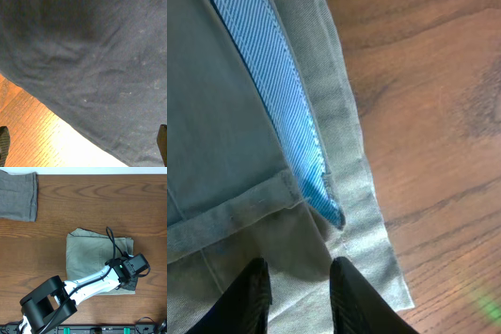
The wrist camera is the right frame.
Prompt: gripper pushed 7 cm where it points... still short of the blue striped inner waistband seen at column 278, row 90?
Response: no

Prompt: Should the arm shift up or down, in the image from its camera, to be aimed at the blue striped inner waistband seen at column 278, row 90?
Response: up

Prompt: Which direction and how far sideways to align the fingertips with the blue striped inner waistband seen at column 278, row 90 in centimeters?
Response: 0.7 to the left

